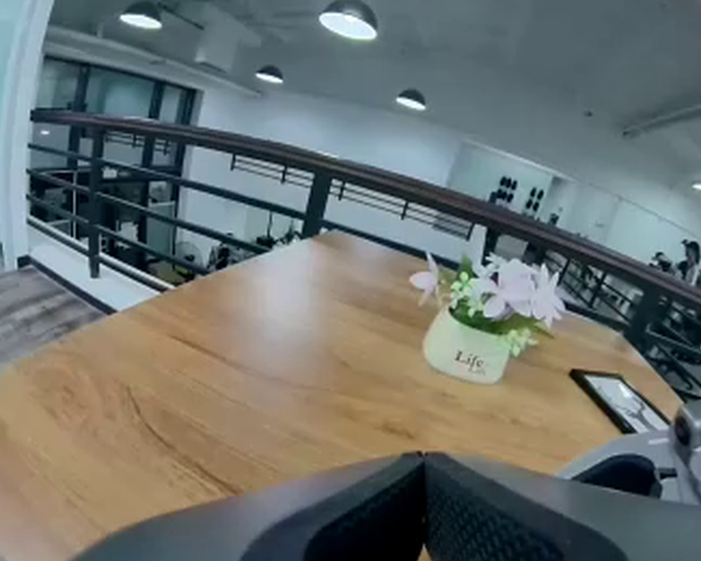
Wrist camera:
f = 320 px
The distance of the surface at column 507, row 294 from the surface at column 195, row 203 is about 7.03 m.
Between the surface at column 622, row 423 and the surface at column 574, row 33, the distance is 4.42 m.
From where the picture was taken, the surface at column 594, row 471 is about 0.16 m away.
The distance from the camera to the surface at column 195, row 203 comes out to 6.37 m.
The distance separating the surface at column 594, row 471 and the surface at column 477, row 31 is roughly 4.98 m.
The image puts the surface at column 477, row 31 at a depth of 3.49 m.
